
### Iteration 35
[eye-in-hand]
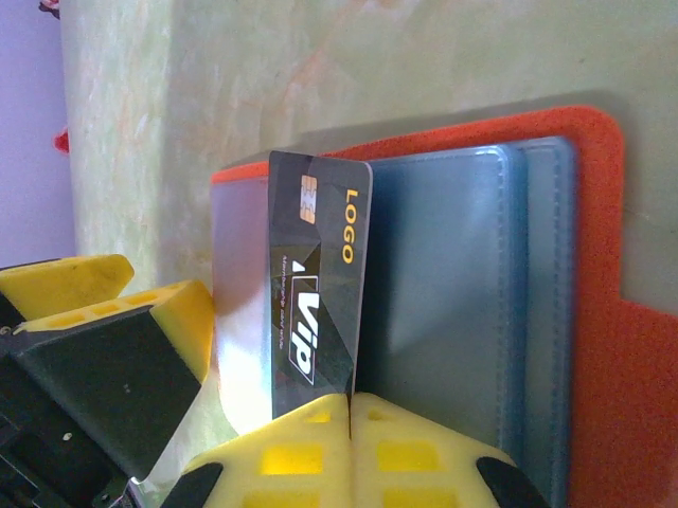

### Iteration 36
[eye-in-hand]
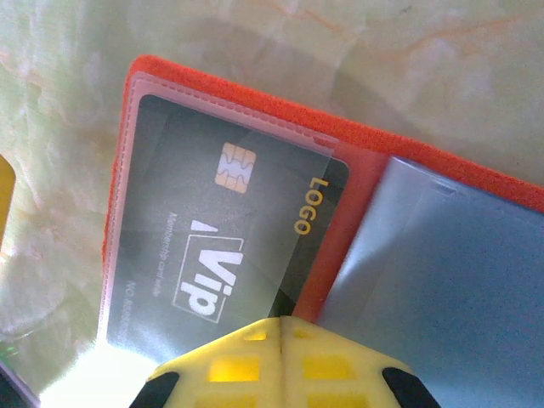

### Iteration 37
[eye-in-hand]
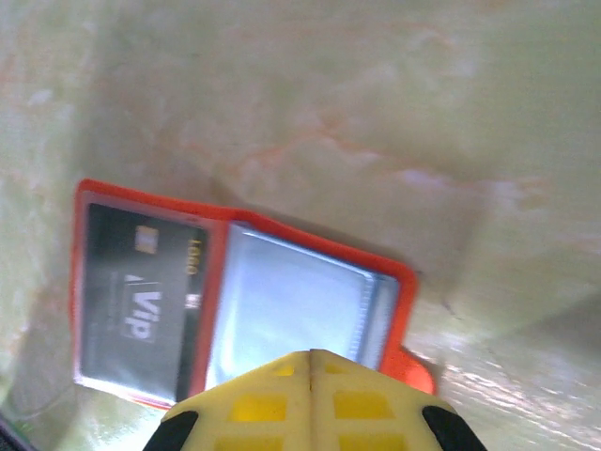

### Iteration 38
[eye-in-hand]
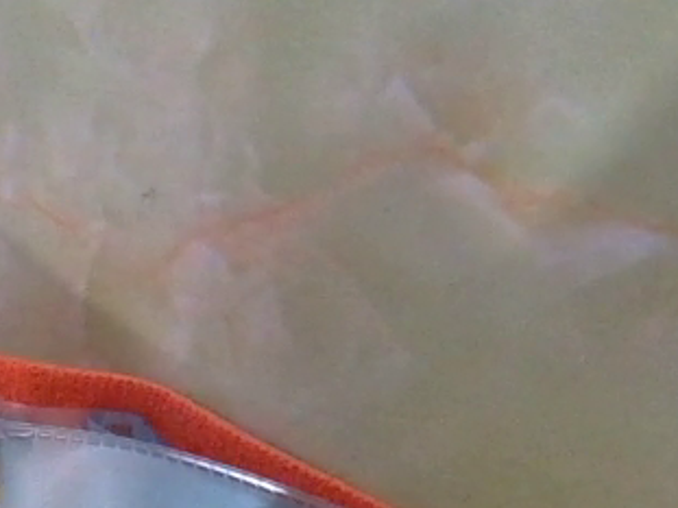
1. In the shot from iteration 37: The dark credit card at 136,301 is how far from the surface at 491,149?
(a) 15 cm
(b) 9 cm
a
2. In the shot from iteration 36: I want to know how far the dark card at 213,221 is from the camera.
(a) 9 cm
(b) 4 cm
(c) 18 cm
a
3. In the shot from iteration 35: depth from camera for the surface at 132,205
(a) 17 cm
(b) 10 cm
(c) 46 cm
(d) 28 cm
d
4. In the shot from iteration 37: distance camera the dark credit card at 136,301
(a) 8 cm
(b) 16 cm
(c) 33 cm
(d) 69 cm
b
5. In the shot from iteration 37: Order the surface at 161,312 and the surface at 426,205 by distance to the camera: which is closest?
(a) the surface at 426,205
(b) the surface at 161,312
a
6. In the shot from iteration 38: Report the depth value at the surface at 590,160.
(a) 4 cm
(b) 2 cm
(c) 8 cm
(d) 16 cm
c
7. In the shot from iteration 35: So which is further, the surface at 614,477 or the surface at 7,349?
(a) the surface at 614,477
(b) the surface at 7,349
b
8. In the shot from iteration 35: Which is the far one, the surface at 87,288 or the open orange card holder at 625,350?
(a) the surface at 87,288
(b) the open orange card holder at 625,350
a
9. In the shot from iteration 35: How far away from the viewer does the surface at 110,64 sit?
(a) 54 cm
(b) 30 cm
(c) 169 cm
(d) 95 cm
b
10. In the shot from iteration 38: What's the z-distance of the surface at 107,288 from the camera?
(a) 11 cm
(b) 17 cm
a
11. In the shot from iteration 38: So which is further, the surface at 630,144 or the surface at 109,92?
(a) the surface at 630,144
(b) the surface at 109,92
b
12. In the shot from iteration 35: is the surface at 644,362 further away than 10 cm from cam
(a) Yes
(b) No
b
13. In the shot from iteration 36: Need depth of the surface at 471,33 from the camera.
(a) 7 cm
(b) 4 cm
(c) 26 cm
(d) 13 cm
a
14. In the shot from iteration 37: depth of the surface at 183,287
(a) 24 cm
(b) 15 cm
b
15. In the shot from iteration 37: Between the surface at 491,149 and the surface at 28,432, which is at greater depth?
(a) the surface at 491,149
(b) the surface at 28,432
b
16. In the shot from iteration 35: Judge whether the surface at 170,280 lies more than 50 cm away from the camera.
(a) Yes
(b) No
b
